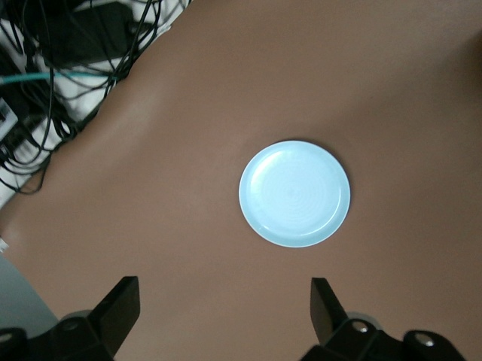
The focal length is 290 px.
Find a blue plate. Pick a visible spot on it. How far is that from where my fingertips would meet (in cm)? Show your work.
Where the fingertips would meet: pixel (225, 293), depth: about 16.4 cm
Blue plate: pixel (294, 184), depth: about 49.9 cm
Ahead = object depth - fingertip depth = 49.9 - 16.4 = 33.5 cm
Right of the fingertips: about 9.7 cm
Down from the fingertips: about -6.1 cm
Total distance = sqrt(ahead^2 + right^2 + down^2) = sqrt(33.5^2 + 9.7^2 + (-6.1)^2) = 35.4 cm
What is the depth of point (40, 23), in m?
0.517
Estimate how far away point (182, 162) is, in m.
0.545
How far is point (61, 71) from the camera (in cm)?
54.6
